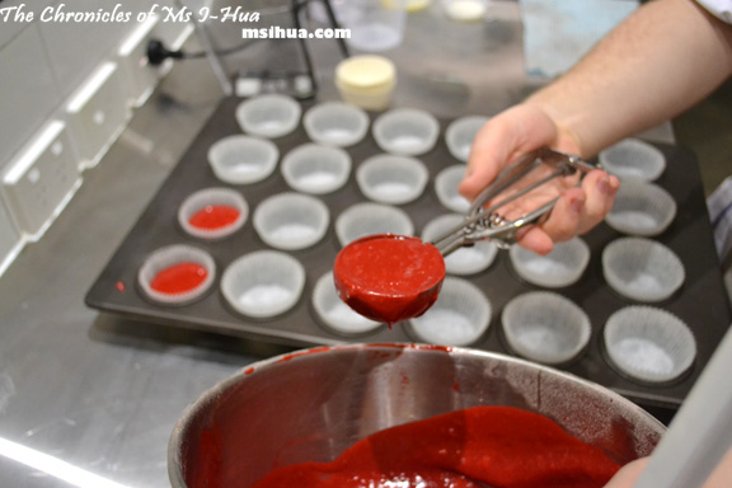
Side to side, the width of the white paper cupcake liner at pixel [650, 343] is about 7.2 centimetres.
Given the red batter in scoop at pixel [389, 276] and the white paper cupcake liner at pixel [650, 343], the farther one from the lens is the white paper cupcake liner.
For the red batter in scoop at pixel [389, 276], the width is 6.8 centimetres.
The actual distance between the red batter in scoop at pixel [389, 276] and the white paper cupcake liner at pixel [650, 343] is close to 26.8 centimetres.
